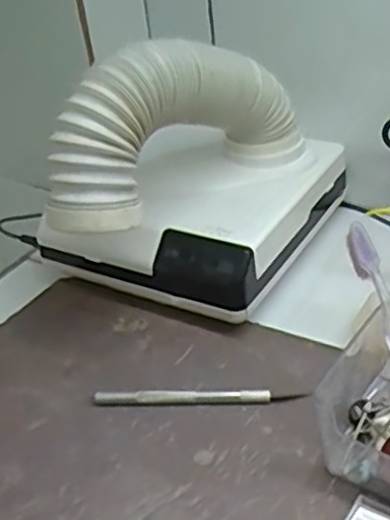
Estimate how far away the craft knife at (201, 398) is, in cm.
43.6
